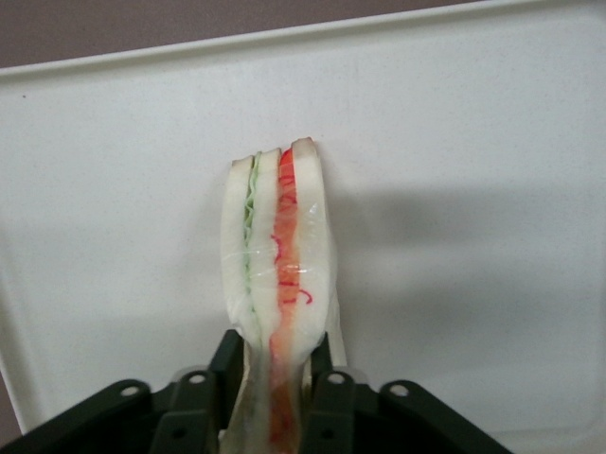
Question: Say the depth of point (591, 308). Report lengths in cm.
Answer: 21.3

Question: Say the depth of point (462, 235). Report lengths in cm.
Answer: 20.6

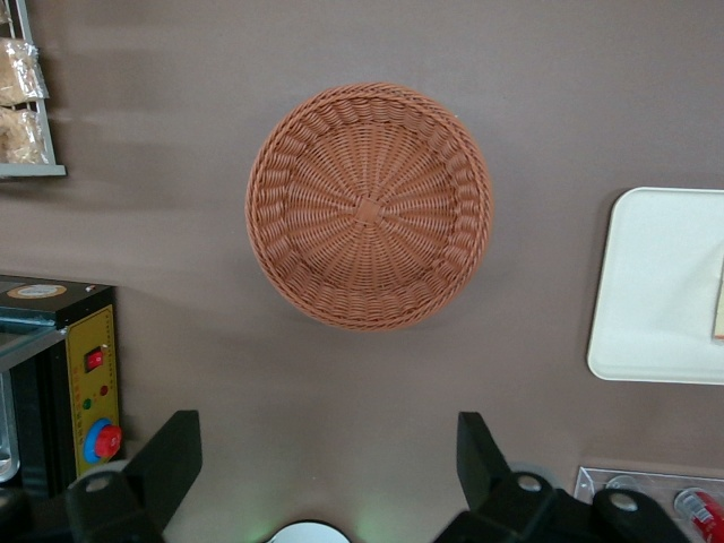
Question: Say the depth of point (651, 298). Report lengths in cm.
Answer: 58.6

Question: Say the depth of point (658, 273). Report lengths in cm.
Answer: 57.8

